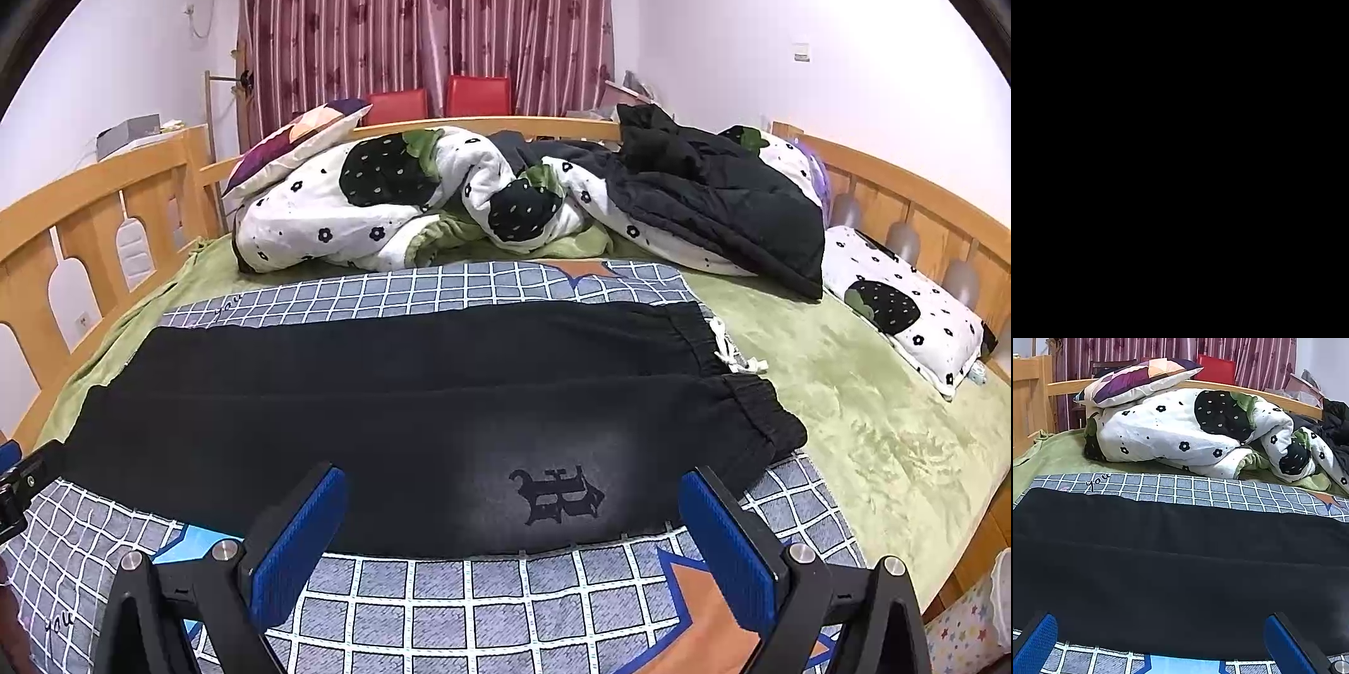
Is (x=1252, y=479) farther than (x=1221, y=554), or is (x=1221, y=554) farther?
(x=1252, y=479)

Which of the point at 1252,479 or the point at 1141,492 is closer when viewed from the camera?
the point at 1141,492

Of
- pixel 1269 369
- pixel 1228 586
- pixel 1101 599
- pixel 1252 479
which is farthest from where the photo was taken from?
pixel 1269 369

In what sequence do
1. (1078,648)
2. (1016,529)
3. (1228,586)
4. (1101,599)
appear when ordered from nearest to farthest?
(1078,648) → (1101,599) → (1228,586) → (1016,529)

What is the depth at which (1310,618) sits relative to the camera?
299mm

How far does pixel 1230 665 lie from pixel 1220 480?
18.59 inches

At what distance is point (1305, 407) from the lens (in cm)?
103.3

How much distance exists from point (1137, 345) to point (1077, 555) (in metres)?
2.222

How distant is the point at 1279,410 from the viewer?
2.128 ft

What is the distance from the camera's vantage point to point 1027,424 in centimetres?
83.0

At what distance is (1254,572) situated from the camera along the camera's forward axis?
365mm

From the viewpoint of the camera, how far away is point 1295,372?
2170mm

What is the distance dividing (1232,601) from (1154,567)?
0.123m

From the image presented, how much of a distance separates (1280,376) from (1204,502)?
7.664 ft

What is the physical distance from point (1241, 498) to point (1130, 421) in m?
0.350

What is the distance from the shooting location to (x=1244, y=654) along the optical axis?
25.4cm

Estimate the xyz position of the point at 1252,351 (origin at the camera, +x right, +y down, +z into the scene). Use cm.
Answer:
(71.2, -154.4, 204.8)

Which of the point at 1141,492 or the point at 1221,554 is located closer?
the point at 1221,554

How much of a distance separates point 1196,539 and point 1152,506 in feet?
0.437

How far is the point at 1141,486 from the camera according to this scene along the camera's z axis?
1.960 ft

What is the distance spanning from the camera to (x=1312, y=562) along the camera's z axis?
42.4 cm

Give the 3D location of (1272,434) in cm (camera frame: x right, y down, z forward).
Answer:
(25.8, -21.0, 66.1)

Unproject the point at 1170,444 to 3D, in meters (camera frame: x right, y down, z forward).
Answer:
(-0.026, -0.157, 0.627)
